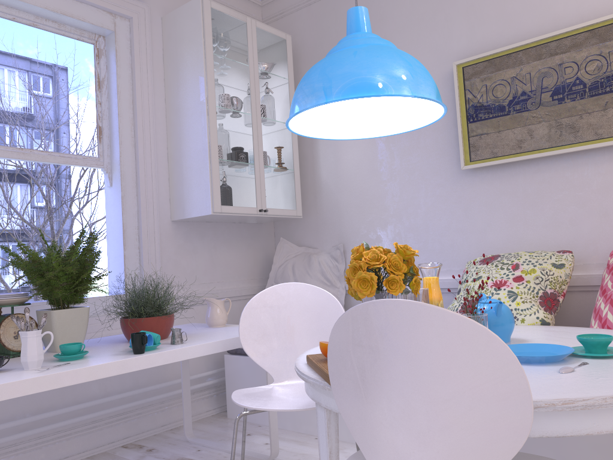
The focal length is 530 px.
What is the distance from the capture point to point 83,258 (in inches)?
88.7

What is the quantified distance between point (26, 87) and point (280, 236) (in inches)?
75.7

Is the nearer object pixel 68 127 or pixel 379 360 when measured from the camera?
pixel 379 360

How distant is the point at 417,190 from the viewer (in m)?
3.28

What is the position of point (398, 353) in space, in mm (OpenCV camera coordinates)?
(172, 232, 996)

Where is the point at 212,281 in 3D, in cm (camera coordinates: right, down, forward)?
(-62, 35, 354)

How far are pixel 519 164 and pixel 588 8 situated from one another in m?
0.83

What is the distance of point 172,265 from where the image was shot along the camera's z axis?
10.8 ft

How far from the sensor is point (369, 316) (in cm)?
104

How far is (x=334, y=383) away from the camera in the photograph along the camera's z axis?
46.1 inches

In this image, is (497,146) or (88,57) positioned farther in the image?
(88,57)

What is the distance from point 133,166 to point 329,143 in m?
1.33

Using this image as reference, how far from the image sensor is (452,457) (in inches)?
37.8

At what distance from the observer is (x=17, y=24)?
2.85 metres

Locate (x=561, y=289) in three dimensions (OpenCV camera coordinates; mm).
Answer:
(1210, 282, 2515)

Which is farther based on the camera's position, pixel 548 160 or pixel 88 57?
pixel 88 57

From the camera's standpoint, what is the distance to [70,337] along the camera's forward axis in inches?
86.1

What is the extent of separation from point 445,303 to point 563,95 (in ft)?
4.28

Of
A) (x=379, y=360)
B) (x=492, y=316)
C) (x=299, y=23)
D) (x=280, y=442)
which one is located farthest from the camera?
(x=299, y=23)

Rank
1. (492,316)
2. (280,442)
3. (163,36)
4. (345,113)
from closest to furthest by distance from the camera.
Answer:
(492,316) < (345,113) < (280,442) < (163,36)

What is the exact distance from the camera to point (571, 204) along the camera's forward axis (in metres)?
2.73

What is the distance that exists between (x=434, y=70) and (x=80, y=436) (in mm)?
2858

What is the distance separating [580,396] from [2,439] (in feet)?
8.05
